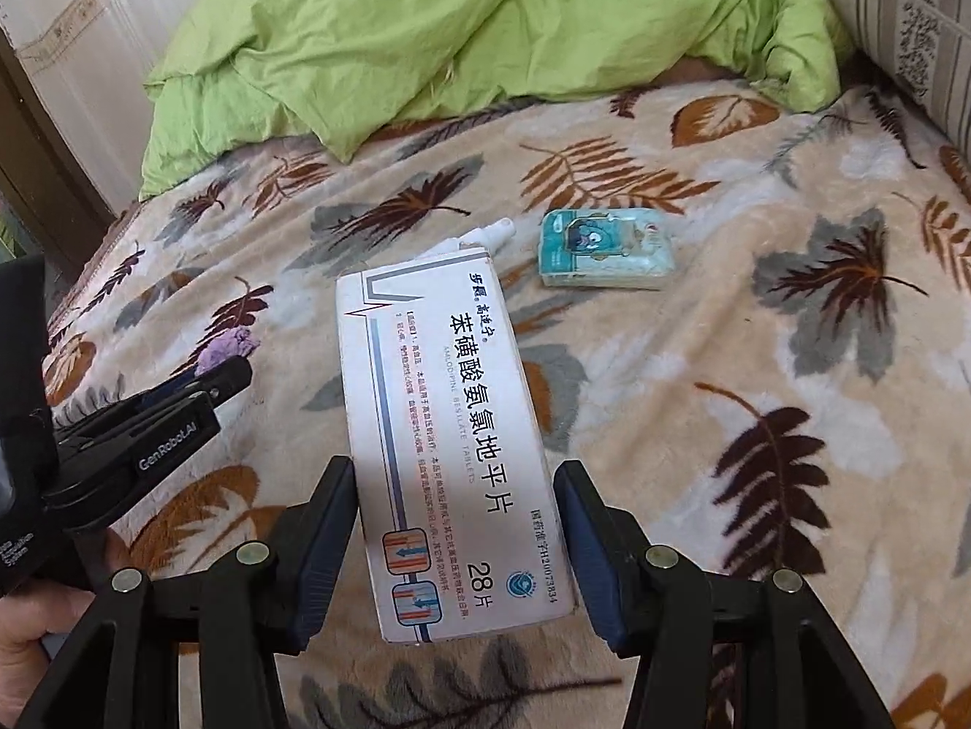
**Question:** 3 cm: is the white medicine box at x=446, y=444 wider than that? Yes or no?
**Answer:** Yes.

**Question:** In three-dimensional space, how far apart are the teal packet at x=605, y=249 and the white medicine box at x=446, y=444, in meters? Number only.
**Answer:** 0.177

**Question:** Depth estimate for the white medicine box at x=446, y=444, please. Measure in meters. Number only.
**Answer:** 0.112

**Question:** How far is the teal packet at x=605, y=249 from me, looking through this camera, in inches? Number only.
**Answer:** 9.6

